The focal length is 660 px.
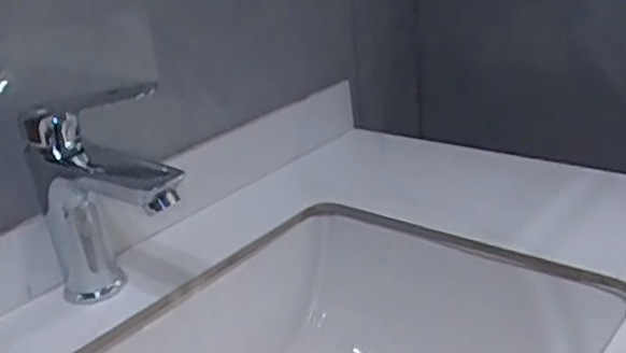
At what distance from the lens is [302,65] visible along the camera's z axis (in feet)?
2.633

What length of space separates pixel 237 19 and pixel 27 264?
39.8cm

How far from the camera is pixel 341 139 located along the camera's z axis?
0.787 m

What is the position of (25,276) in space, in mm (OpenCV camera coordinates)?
(-230, 80, 526)

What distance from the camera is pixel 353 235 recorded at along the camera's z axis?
62.6cm

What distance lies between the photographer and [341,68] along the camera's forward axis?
2.624 ft

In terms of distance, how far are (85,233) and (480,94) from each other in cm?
53.9

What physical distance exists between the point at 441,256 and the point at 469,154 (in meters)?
0.173

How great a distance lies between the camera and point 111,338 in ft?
1.629

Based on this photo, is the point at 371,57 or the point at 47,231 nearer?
the point at 47,231

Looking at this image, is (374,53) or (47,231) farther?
(374,53)

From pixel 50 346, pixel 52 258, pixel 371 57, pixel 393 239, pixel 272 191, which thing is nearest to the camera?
pixel 50 346

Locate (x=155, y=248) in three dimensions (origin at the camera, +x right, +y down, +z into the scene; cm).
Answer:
(-13.8, 6.3, 57.7)

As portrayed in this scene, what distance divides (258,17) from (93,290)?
0.380 metres

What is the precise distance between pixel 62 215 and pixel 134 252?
0.330ft

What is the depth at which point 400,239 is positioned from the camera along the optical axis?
0.594 meters

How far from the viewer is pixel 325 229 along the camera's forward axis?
64.1cm

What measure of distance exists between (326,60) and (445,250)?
0.308m

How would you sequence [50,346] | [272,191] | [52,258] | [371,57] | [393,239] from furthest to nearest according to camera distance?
1. [371,57]
2. [272,191]
3. [393,239]
4. [52,258]
5. [50,346]

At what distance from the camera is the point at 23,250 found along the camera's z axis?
516 mm

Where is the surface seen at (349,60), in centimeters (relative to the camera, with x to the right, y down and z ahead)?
(4.3, -13.7, 78.0)

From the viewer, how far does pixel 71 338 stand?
1.598 ft

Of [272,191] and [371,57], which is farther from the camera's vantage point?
[371,57]
